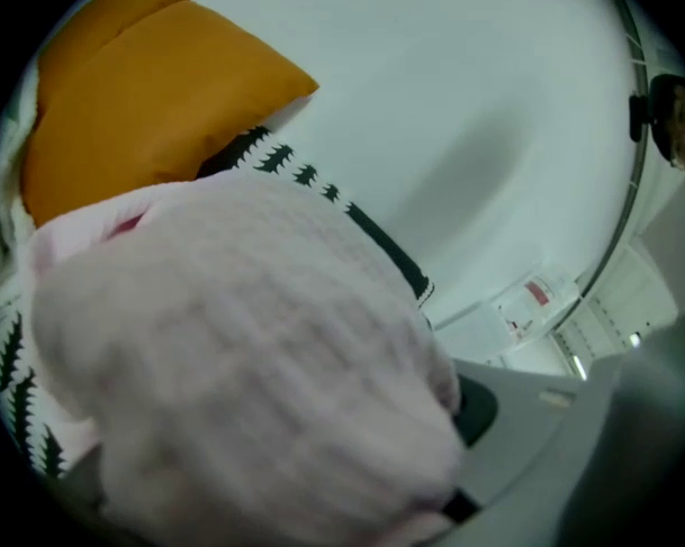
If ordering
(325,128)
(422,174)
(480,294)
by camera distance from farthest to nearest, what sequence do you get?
(480,294)
(422,174)
(325,128)

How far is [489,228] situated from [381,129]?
0.595 metres

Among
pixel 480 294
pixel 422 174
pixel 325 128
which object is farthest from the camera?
pixel 480 294

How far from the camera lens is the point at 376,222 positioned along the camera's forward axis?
544mm

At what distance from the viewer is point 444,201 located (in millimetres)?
505

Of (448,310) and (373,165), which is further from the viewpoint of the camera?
(448,310)

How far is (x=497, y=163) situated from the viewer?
0.397 m

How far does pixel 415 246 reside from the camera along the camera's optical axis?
61.2 centimetres

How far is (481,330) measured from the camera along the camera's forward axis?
2.549 ft

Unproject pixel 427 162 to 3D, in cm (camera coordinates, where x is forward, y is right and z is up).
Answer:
(41.8, 25.2, 33.6)

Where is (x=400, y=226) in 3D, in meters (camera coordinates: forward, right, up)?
(0.561, 0.204, 0.166)

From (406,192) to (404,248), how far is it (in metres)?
0.211

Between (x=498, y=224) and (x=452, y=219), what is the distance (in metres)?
0.257

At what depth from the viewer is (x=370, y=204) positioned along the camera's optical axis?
504mm

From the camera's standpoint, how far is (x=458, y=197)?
0.494 m

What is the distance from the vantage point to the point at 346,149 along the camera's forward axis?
0.392 meters

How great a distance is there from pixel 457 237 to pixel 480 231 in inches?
4.74

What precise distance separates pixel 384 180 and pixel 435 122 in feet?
0.752

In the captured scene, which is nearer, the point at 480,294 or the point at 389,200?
the point at 389,200

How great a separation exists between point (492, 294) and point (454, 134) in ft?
3.140

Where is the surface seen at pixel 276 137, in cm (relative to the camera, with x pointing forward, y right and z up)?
(34.6, -17.1, 33.9)

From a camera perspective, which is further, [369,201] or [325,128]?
[369,201]

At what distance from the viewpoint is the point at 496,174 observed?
0.425 m
